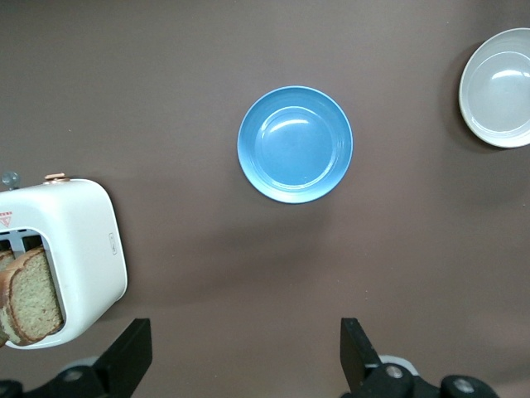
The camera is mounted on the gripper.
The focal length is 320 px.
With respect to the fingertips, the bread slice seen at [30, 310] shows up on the left side of the frame.
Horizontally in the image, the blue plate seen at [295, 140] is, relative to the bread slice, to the right.
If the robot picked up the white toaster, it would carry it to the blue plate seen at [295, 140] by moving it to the right in the frame.
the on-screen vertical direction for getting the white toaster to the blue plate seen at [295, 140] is up
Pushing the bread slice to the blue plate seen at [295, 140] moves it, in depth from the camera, farther
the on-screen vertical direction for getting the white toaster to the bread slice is down
